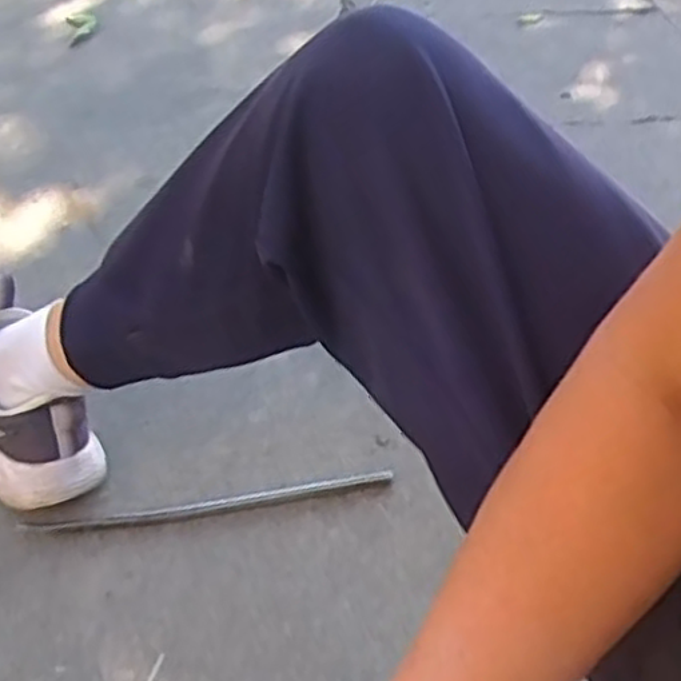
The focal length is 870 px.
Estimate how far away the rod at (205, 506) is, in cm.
72.1
